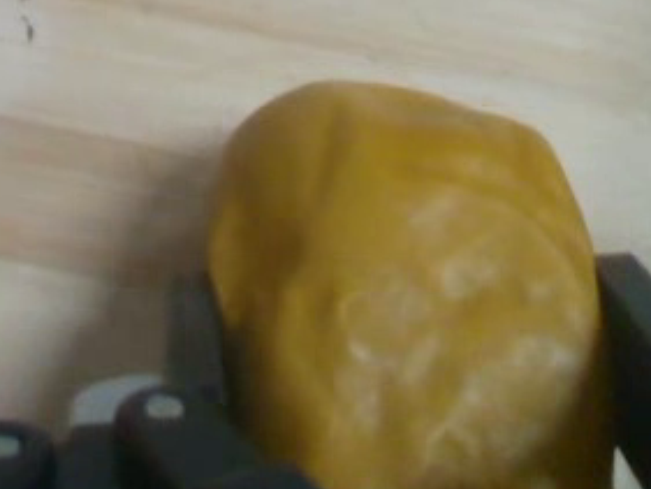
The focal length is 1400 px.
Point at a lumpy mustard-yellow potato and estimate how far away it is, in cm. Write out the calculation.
Location: (413, 316)
Edges: (224, 337), (598, 305)
Apparent size = sqrt((598 - 224)**2 + (337 - 305)**2) = 375 px
Actual size ~ 4.4 cm
Distance = focal length * actual size / apparent size = 1400 * 4.4 / 375 = 16.4 cm
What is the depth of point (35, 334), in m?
0.225
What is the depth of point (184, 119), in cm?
23.6
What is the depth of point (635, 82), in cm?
24.5
